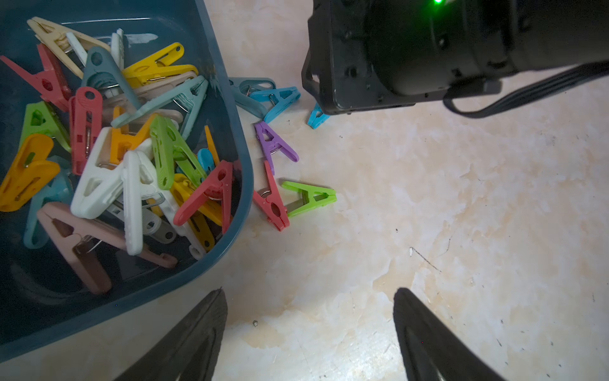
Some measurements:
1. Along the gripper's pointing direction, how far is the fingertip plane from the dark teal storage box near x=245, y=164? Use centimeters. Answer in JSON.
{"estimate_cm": 4.7}
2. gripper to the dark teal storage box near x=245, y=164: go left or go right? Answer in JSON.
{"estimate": "left"}
